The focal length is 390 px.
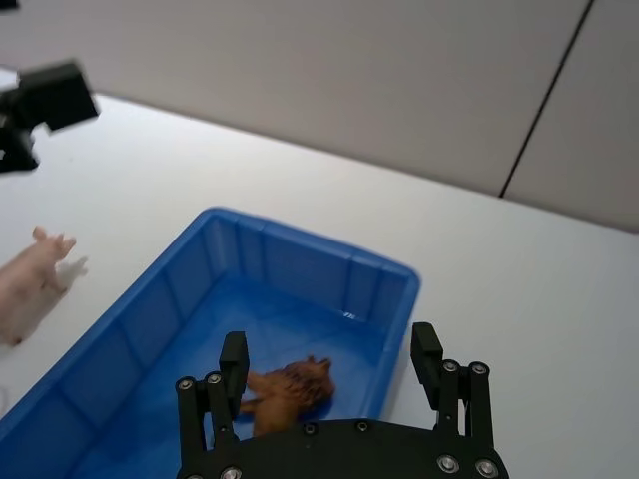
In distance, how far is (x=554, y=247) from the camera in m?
0.413

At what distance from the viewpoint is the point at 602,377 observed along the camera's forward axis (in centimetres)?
31.1

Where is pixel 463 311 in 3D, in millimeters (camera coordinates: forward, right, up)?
(352, 132, -65)

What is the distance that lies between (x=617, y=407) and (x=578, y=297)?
105 mm

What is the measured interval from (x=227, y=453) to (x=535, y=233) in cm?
42.3

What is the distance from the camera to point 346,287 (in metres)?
0.314

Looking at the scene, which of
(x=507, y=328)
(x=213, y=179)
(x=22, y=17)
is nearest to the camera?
(x=507, y=328)

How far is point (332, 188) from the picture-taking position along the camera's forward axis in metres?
0.471

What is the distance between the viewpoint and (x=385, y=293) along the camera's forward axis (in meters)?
0.300

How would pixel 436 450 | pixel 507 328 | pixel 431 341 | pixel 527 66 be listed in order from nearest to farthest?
pixel 436 450, pixel 431 341, pixel 507 328, pixel 527 66

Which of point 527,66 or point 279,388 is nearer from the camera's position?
point 279,388

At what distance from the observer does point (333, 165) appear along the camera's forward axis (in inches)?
19.81

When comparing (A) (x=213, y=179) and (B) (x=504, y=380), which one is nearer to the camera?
(B) (x=504, y=380)

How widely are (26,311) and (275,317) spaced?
0.679 feet

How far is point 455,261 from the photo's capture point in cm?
39.4

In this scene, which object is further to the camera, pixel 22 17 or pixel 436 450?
pixel 22 17

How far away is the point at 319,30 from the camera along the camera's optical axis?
0.433 m

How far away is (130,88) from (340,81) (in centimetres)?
34.6

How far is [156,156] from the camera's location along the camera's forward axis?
1.659 feet

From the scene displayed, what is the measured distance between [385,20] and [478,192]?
0.741 ft

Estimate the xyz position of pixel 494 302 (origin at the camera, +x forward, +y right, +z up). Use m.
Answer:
(0.361, 0.164, -0.058)

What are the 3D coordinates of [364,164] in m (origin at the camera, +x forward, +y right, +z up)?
(0.508, 0.062, 0.098)

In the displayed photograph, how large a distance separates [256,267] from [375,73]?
10.30 inches
